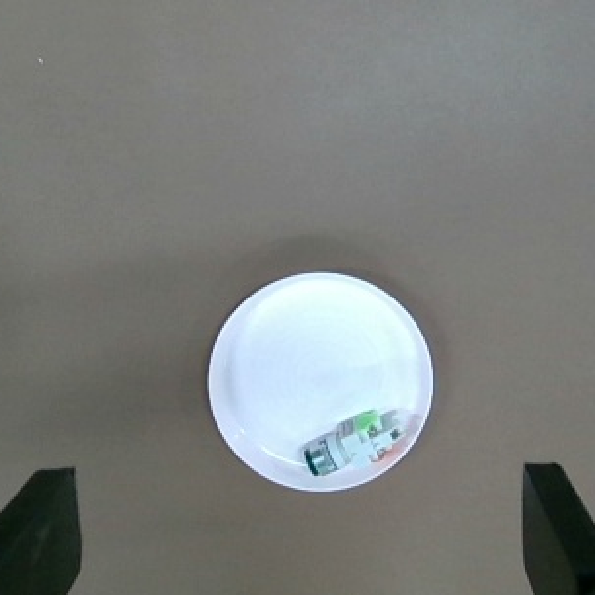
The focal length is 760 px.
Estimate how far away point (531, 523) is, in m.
0.141
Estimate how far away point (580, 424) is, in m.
0.646
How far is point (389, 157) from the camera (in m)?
0.623
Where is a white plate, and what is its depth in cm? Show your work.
Pixel: (317, 350)
Opposite edges: (209, 382), (432, 382)
Apparent size = 432 - 209 = 223 px
Real size ≈ 18.4 cm
Depth = focal length × real size / apparent size = 760 × 18.4 / 223 = 62.7 cm
